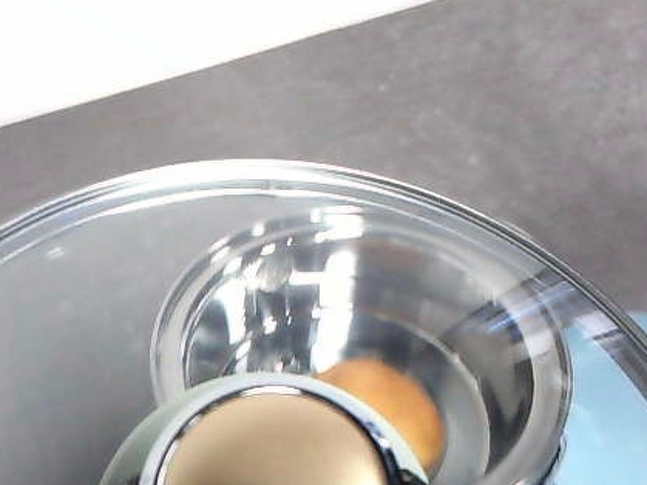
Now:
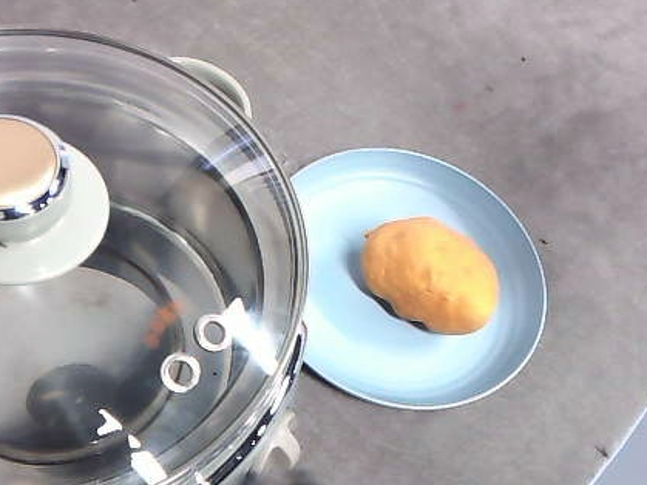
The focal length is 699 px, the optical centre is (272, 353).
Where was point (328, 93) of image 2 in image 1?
[608, 266]
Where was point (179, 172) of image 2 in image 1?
[476, 300]
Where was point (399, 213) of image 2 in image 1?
out of view
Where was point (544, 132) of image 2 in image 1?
out of view
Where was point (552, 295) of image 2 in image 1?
out of view
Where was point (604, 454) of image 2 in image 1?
out of view
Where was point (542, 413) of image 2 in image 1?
out of view
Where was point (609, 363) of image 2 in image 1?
out of view
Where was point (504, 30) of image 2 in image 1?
out of view
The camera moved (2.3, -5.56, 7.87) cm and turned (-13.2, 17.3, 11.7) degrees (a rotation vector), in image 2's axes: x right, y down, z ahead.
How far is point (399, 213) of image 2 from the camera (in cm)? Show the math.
In image 1: out of view, so can't triangulate
Depth: about 51.1 cm
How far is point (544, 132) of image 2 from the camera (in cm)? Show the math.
In image 1: out of view, so can't triangulate
Depth: about 57.2 cm
